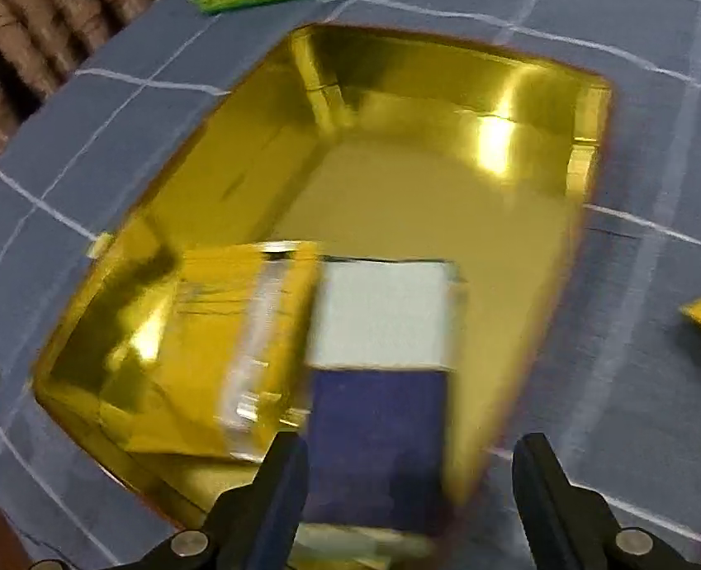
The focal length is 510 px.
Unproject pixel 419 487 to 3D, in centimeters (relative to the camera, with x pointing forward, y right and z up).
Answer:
(15.7, 2.2, -6.7)

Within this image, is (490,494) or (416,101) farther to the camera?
(416,101)

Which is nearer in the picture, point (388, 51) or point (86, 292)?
point (86, 292)

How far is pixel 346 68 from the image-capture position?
0.27 metres

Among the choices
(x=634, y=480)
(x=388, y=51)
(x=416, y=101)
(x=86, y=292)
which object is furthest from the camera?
(x=416, y=101)

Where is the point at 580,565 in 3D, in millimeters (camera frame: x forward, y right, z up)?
(65, 35, -44)

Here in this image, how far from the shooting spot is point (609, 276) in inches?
7.80

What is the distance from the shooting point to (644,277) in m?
0.19

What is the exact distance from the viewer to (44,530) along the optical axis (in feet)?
0.65

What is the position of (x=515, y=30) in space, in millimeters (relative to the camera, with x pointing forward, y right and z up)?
(292, 103, 169)

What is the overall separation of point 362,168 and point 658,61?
0.664 ft

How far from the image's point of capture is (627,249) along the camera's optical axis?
0.20m

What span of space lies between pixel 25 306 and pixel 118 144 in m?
0.13

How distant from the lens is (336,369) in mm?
188

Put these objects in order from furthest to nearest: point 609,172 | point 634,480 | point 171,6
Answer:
point 171,6, point 609,172, point 634,480

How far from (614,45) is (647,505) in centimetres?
27.1

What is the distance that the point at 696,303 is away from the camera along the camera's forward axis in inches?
7.15

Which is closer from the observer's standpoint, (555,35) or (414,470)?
(414,470)

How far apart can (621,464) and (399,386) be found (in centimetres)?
8.9

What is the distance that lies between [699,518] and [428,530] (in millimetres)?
104

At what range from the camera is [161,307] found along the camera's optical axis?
23.9 centimetres

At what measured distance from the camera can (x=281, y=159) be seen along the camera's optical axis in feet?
0.89
